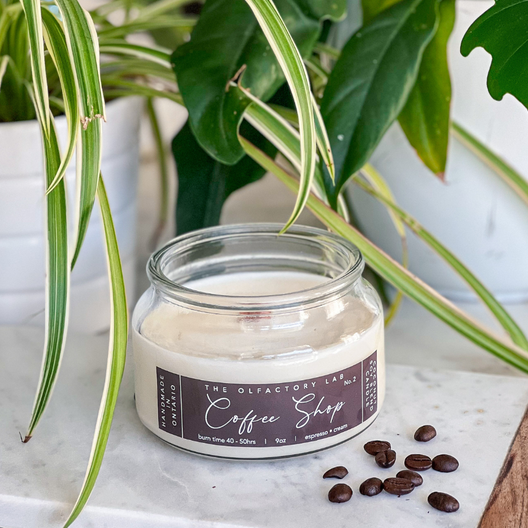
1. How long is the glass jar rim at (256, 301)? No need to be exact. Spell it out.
nine centimetres
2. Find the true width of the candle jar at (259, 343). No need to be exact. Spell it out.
ten centimetres
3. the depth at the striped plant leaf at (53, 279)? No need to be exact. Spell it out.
forty-seven centimetres
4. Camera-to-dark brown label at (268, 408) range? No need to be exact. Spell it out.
forty-five centimetres
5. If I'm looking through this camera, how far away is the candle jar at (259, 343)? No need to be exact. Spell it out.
forty-six centimetres
